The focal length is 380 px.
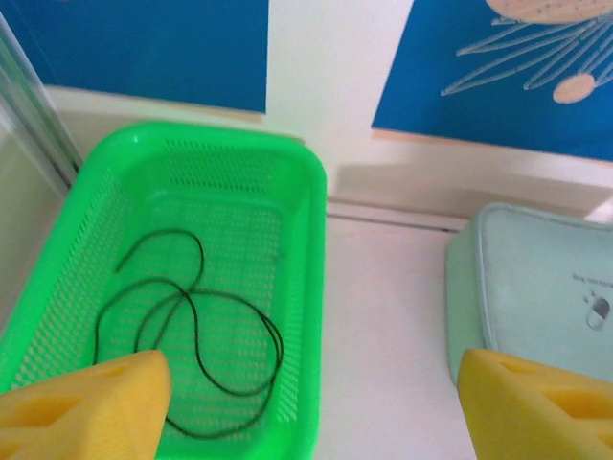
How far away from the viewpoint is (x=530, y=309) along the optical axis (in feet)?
1.258

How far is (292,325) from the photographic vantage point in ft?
1.297

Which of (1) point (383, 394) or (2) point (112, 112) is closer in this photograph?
(1) point (383, 394)

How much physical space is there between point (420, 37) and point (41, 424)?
1.244ft

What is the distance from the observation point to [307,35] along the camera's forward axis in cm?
35.0

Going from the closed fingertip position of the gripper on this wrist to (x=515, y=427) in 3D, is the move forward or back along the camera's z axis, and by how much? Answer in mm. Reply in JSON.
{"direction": "back", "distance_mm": 24}

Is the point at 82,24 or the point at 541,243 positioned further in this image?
the point at 541,243

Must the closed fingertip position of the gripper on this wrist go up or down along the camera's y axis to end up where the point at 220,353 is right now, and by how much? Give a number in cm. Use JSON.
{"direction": "down", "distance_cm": 9.9}

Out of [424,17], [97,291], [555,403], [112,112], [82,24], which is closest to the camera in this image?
[555,403]

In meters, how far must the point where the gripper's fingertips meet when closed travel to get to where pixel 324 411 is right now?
0.340

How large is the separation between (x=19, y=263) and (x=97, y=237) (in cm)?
13.8

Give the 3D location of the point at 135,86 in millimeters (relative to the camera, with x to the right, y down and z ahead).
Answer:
(-190, -158, 413)

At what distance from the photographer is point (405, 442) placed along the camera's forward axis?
1.273 feet

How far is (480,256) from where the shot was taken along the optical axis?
0.411 metres

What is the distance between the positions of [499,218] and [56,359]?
48.7cm

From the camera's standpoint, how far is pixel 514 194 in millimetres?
520

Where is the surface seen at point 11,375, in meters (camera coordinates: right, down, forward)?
(-0.237, 0.116, 0.298)

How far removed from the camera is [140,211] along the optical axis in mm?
481

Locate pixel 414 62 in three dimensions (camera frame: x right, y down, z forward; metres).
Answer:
(0.104, -0.163, 0.365)

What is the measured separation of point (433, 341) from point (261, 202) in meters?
0.279

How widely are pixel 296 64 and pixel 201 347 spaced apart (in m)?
0.313

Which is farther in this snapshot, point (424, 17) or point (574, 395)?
point (424, 17)

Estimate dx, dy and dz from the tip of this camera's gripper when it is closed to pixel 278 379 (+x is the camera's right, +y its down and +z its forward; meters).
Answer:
(-0.031, 0.120, 0.296)

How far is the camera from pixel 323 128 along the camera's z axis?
0.447 meters

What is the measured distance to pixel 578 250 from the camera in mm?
426

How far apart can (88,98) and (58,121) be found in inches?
2.56

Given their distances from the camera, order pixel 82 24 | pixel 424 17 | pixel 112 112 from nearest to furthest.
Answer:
pixel 424 17 → pixel 82 24 → pixel 112 112
